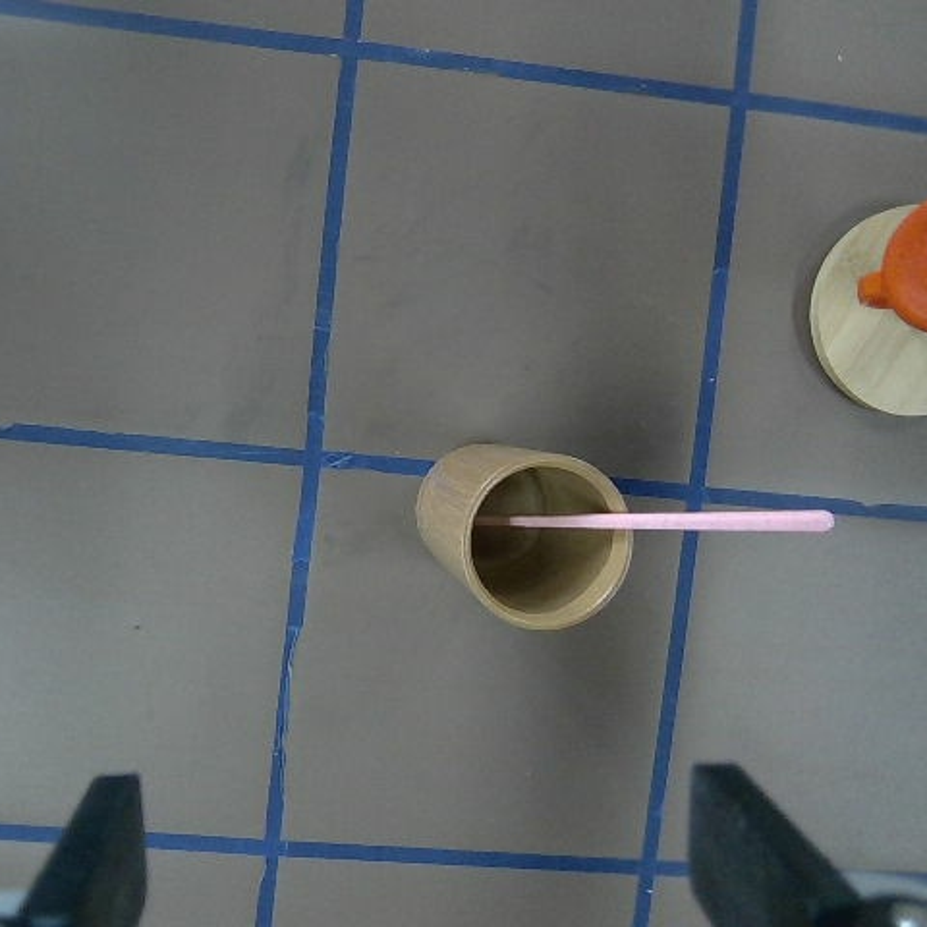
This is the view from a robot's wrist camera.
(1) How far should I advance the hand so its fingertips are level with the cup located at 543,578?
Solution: 0.315 meters
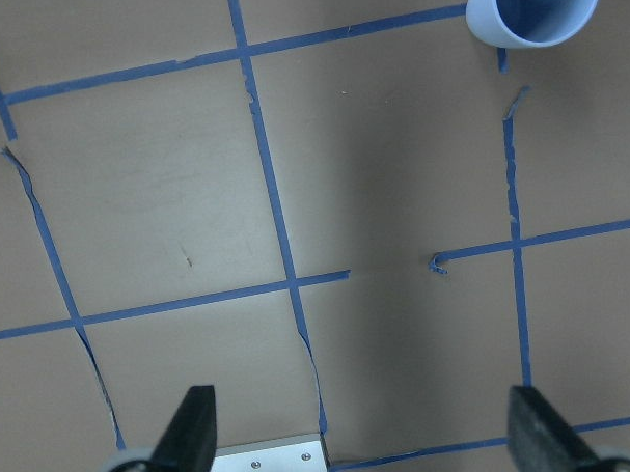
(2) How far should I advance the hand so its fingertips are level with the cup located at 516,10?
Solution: 0.326 meters
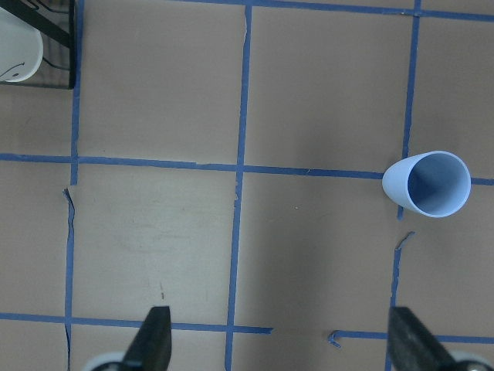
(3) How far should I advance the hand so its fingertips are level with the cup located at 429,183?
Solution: 0.344 meters
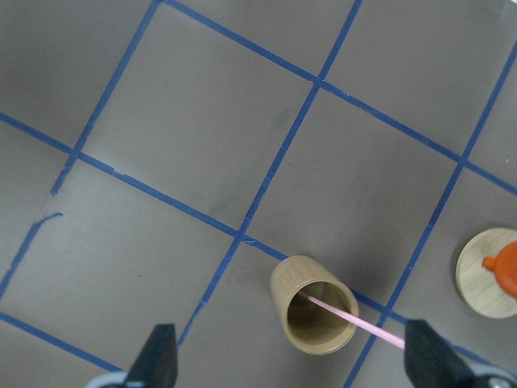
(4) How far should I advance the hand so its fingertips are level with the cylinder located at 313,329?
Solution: 0.277 meters
